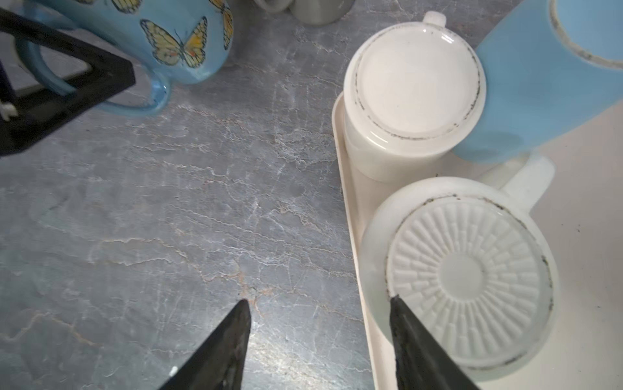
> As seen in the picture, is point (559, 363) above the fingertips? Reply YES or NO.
NO
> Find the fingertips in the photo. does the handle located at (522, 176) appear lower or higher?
higher
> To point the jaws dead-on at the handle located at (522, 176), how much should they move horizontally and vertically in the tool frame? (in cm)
right: 11.0; up: 4.1
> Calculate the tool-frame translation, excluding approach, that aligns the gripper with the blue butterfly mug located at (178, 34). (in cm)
left: 10.9; up: 11.2
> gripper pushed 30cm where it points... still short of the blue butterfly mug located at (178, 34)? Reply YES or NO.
NO
